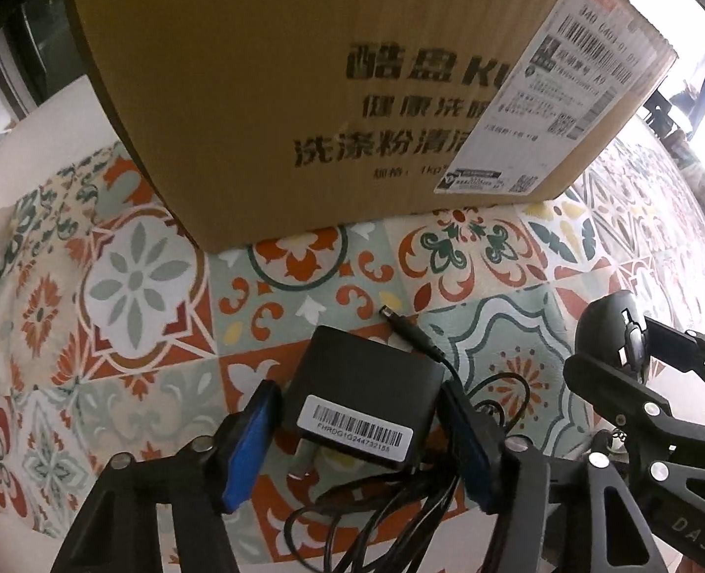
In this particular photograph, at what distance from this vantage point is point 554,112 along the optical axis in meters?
0.096

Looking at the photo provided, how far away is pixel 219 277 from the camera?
14.0 cm

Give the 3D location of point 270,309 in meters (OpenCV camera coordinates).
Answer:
(-0.038, 0.010, 0.136)

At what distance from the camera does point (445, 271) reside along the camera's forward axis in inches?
5.95

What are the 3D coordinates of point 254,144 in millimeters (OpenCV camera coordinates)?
(-33, -48, 89)

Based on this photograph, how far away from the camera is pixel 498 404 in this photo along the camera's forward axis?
0.128 meters

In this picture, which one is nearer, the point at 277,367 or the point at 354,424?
the point at 354,424

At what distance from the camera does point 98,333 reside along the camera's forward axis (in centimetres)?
12.1

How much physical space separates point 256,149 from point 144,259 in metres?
0.101

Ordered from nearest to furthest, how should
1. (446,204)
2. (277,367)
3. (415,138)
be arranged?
(415,138), (277,367), (446,204)

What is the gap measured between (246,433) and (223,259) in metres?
0.092

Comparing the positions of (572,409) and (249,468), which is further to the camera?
(572,409)

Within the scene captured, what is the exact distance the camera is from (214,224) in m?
0.122

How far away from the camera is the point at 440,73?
0.253 feet

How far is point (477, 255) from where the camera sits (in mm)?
158

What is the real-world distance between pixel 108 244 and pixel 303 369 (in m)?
0.149

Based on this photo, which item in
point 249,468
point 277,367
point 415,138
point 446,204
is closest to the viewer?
point 249,468

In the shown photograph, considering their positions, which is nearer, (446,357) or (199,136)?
(199,136)

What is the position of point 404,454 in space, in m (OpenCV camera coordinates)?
(0.017, 0.055, 0.088)

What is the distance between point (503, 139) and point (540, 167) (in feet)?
0.147

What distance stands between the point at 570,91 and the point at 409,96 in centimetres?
7.6

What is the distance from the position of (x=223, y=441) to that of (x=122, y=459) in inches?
1.33

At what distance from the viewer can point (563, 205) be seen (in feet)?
0.612
